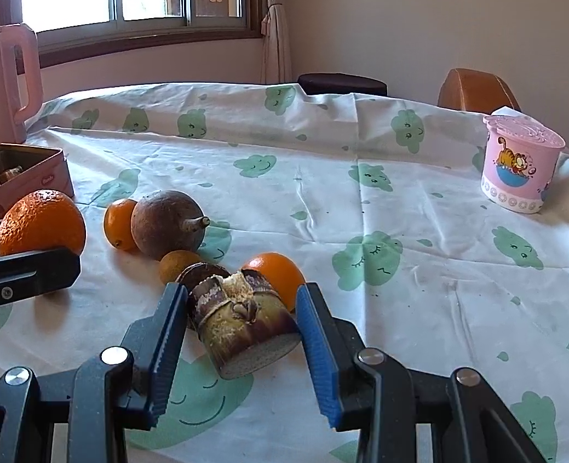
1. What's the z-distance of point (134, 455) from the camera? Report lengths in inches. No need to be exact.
Estimated at 4 in.
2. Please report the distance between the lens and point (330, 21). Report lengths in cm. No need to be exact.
213 cm.
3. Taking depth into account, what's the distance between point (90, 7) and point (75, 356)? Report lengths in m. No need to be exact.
approx 1.60 m
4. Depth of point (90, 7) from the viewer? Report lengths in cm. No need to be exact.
I'd say 108 cm.
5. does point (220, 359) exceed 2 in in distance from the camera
yes
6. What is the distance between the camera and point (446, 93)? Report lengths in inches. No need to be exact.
I'd estimate 58 in.
